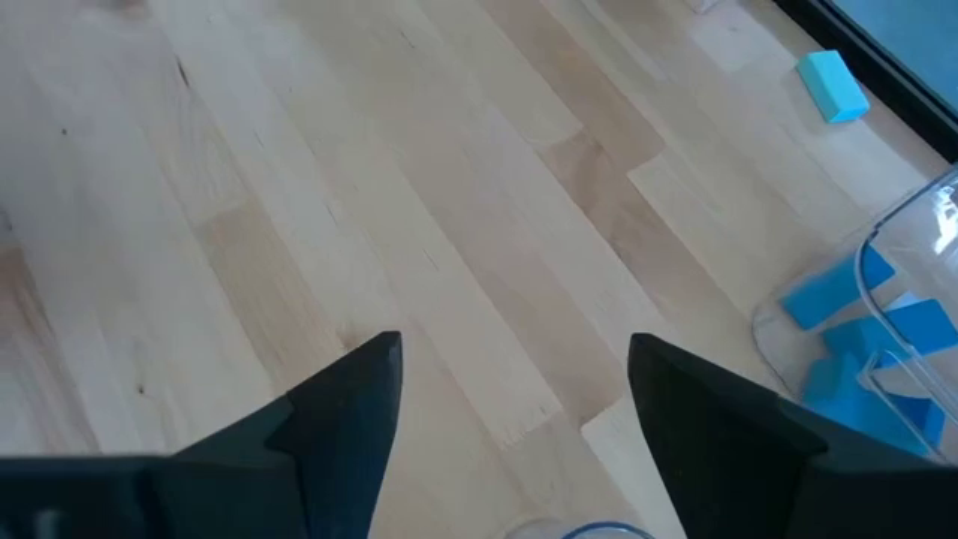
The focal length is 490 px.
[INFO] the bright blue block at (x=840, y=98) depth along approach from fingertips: 0.312 m
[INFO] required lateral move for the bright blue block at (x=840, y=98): Right
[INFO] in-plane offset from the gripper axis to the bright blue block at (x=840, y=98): Right: 0.279 m and up: 0.050 m
